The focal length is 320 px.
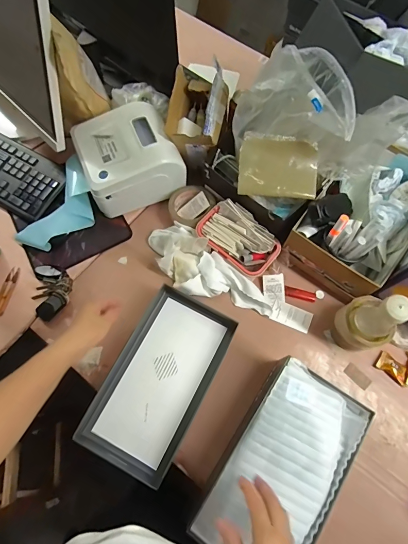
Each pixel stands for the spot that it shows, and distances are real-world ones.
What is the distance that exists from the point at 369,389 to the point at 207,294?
35.4 cm

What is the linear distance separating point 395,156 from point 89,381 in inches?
30.28

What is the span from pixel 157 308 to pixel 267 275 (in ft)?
0.763

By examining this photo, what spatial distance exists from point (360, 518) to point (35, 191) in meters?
0.890

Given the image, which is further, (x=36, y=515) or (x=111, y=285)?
(x=36, y=515)

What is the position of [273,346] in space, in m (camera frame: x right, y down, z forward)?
(0.136, 0.147, 0.631)

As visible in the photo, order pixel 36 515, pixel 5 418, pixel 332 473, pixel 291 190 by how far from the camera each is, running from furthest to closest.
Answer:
1. pixel 36 515
2. pixel 291 190
3. pixel 332 473
4. pixel 5 418

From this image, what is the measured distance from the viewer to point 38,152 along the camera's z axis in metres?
0.779

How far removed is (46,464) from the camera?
1094 millimetres

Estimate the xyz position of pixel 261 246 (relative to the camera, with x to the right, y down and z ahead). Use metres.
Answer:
(0.113, -0.050, 0.630)

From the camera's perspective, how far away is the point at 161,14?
0.581 metres

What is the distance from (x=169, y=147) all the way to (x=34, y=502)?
3.859 ft

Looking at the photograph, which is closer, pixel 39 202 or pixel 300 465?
pixel 300 465

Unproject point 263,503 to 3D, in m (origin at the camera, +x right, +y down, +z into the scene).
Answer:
(0.073, 0.285, 0.396)

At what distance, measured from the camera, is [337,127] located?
1.711ft

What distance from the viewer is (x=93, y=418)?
56.4 centimetres

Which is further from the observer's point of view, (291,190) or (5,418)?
(291,190)

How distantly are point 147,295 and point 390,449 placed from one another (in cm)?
52.9

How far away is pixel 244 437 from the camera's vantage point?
49.6cm

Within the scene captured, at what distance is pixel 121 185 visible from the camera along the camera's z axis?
0.628 metres

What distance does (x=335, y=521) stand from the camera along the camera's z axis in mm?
541

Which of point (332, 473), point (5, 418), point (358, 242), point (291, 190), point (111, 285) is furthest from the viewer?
point (111, 285)

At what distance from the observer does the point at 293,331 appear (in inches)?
25.46
